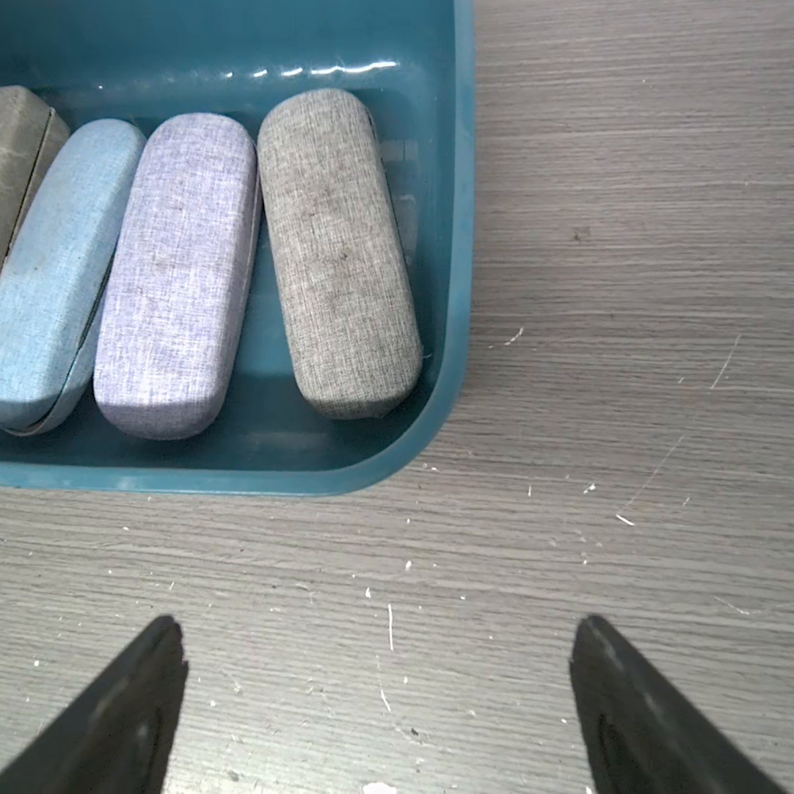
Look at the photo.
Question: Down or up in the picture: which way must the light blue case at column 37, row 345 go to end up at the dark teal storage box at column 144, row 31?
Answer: up

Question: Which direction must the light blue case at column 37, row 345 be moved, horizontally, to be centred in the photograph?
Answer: right

